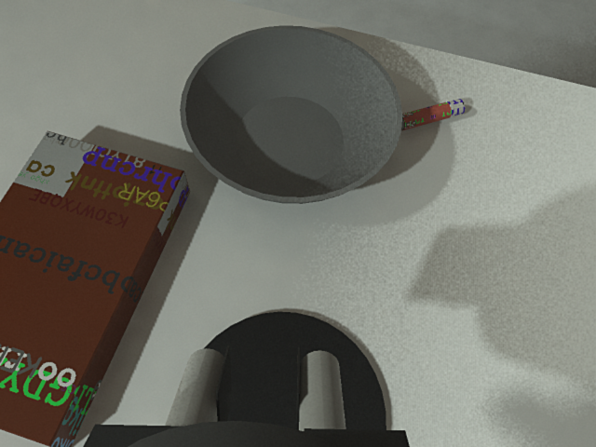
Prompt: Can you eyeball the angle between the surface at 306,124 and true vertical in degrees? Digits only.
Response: 90

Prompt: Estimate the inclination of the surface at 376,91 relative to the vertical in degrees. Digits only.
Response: 30

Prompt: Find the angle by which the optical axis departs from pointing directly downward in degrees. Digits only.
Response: 26

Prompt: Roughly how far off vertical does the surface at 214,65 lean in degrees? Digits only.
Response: 25

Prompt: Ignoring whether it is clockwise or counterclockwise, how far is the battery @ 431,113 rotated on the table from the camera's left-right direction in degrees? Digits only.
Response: 20

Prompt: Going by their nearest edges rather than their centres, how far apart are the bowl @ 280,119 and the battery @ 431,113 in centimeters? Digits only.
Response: 2.0

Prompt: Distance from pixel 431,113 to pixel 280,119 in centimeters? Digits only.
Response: 9.6

